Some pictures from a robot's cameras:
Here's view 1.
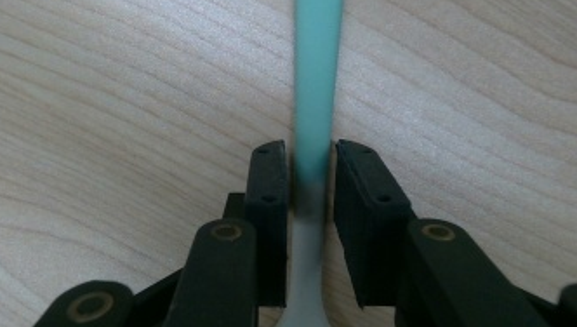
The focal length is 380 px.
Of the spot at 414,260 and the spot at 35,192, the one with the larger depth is the spot at 35,192.
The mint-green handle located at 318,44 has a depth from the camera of 10.4 centimetres.
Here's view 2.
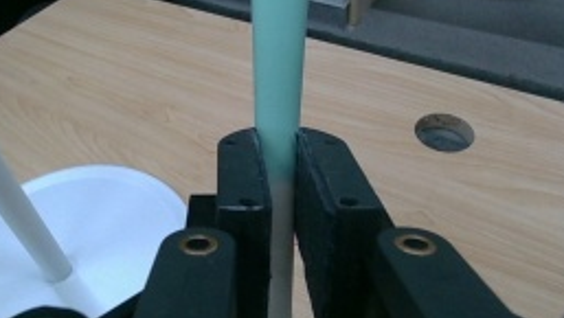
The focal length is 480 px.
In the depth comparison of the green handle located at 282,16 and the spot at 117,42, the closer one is the green handle located at 282,16.
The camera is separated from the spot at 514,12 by 166.8 centimetres.
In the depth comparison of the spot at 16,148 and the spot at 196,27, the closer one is the spot at 16,148.
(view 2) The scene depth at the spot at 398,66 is 50.5 centimetres.
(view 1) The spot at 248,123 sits 11.3 centimetres from the camera.
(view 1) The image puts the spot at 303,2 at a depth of 10.3 centimetres.
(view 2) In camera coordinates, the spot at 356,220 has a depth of 7.8 centimetres.
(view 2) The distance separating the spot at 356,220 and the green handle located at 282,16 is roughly 3.8 centimetres.
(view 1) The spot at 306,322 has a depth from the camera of 10.6 centimetres.
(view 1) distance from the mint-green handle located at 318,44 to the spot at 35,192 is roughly 9.6 centimetres
